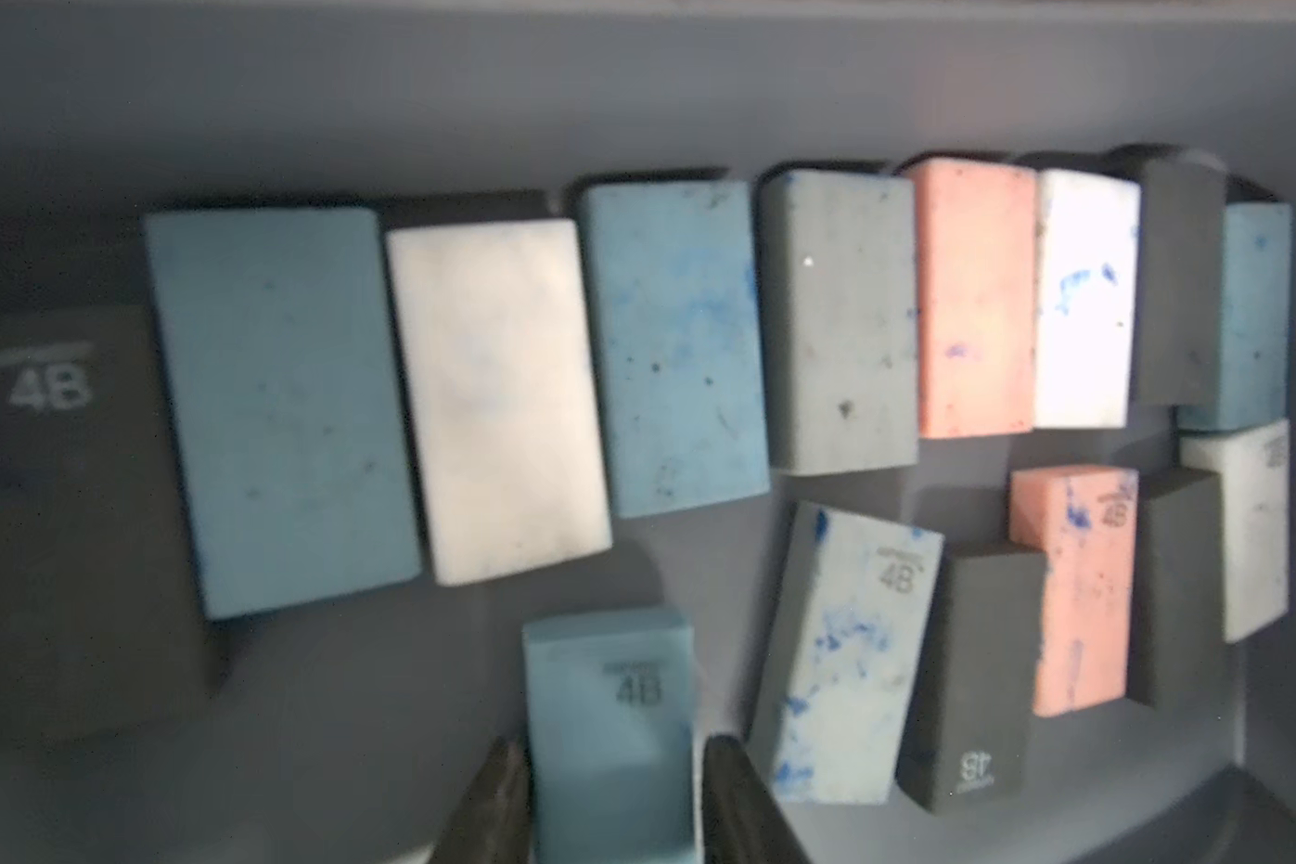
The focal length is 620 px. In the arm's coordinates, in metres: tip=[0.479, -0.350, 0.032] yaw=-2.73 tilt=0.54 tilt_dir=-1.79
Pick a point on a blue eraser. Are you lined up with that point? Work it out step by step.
Blue eraser: pixel (609, 777)
Where the gripper would land: (606, 777)
Error right in the picture: about -0.003 m
Error up in the picture: about 0.005 m
Picture right, in the arm's axes = (cos(yaw), sin(yaw)) = (cos(-2.73), sin(-2.73)) = (-0.916, -0.400)
Picture up, in the arm's axes = (-sin(yaw), cos(yaw)) = (0.400, -0.916)
Move = error right * picture right + error up * picture up = -0.003 * (-0.916, -0.400) + 0.005 * (0.400, -0.916) = (0.005, -0.003) m
Goal = tip + move = (0.479, -0.350) + (0.005, -0.003) = (0.484, -0.353) m
Length of the move = sqrt(0.005^2 + (-0.003)^2) = 0.006 m
Lined up (within 0.02 m)? 0.006 < 0.02, so yes
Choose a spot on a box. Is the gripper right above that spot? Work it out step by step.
Box: pixel (276, 757)
Where the gripper would land: (606, 777)
Error right in the picture: about -0.046 m
Error up in the picture: about 0.007 m
Picture right, in the arm's axes = (cos(yaw), sin(yaw)) = (cos(-2.73), sin(-2.73)) = (-0.916, -0.400)
Picture up, in the arm's axes = (-sin(yaw), cos(yaw)) = (0.400, -0.916)
Move = error right * picture right + error up * picture up = -0.046 * (-0.916, -0.400) + 0.007 * (0.400, -0.916) = (0.045, 0.012) m
Goal = tip + move = (0.479, -0.350) + (0.045, 0.012) = (0.524, -0.338) m
Length of the move = sqrt(0.045^2 + 0.012^2) = 0.047 m
Lined up (within 0.02 m)? 0.047 >= 0.02, so no
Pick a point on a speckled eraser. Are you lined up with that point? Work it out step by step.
Speckled eraser: pixel (846, 651)
Where the gripper would land: (606, 777)
Error right in the picture: about 0.039 m
Error up in the picture: about 0.015 m
Picture right, in the arm's axes = (cos(yaw), sin(yaw)) = (cos(-2.73), sin(-2.73)) = (-0.916, -0.400)
Picture up, in the arm's axes = (-sin(yaw), cos(yaw)) = (0.400, -0.916)
Move = error right * picture right + error up * picture up = 0.039 * (-0.916, -0.400) + 0.015 * (0.400, -0.916) = (-0.030, -0.029) m
Goal = tip + move = (0.479, -0.350) + (-0.030, -0.029) = (0.449, -0.379) m
Length of the move = sqrt((-0.030)^2 + (-0.029)^2) = 0.042 m
Lined up (within 0.02 m)? 0.042 >= 0.02, so no
